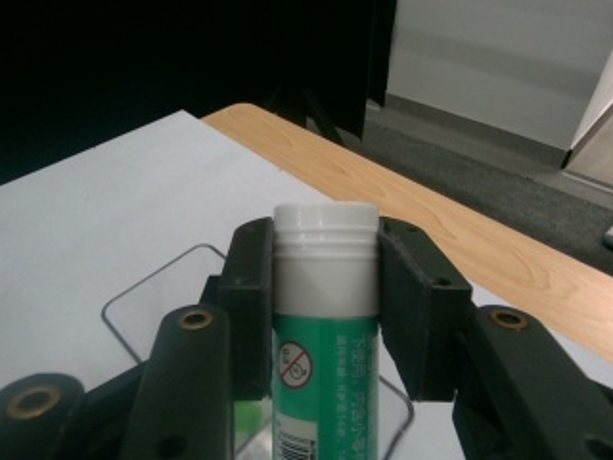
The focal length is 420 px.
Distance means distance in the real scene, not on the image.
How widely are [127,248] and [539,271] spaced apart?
1.129 ft

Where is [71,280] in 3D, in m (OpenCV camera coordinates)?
(-0.190, 0.041, 0.327)

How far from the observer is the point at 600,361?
0.262 metres

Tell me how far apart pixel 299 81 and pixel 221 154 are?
1.018m

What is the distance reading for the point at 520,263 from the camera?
1.150 ft

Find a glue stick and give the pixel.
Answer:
(324, 317)

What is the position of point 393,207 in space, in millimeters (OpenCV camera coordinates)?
(84, -21, 408)

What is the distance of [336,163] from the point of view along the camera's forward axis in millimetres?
468

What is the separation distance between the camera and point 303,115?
1469 millimetres

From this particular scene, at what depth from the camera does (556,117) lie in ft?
4.603

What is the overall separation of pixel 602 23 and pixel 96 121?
1389mm

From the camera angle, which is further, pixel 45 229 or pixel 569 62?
pixel 569 62

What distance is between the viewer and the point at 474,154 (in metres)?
1.562

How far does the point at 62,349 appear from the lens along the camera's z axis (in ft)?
0.922

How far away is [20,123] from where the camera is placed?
2.732 feet

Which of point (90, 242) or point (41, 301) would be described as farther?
point (90, 242)

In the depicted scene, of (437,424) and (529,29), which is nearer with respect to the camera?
(437,424)

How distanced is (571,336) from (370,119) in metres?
1.570
